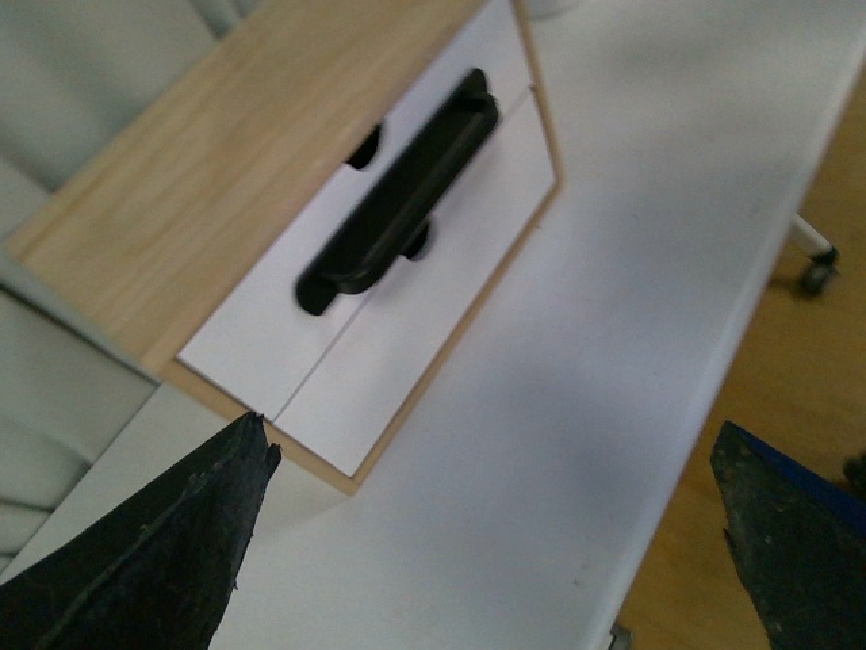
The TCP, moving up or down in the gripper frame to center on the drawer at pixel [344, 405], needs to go 16.2 cm down.
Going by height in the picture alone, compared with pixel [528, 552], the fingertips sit higher.
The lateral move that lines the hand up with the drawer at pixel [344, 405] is 7.1 cm left.
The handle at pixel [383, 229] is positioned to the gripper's left.
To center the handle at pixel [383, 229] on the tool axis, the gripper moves 3.9 cm left and 3.8 cm down.
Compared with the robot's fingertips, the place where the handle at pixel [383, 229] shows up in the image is higher.
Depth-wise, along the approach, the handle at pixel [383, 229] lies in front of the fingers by 22.2 cm.
